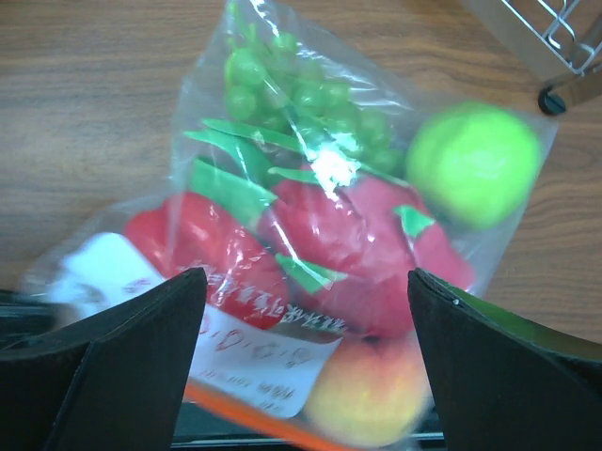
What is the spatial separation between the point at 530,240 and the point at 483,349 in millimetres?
239

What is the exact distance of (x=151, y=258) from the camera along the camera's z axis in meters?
0.166

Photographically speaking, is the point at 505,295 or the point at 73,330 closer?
the point at 73,330

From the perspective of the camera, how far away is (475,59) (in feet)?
0.915

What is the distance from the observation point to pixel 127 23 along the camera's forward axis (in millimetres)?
259

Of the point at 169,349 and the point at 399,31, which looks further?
the point at 399,31

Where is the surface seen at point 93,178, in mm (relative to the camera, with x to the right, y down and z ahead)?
(-151, -37, 258)

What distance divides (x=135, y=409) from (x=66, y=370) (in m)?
0.032

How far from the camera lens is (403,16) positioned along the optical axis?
0.900ft

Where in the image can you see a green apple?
(476, 165)

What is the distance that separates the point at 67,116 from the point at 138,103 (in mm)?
50

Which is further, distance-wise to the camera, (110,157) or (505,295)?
(505,295)

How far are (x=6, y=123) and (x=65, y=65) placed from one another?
0.057 m

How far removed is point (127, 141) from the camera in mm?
260

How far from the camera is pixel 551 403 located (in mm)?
62

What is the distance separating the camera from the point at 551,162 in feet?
0.935

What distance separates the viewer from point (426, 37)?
0.905 feet

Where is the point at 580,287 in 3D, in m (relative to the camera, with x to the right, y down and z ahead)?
(0.215, 0.045, 0.288)

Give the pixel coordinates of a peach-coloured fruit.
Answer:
(368, 395)
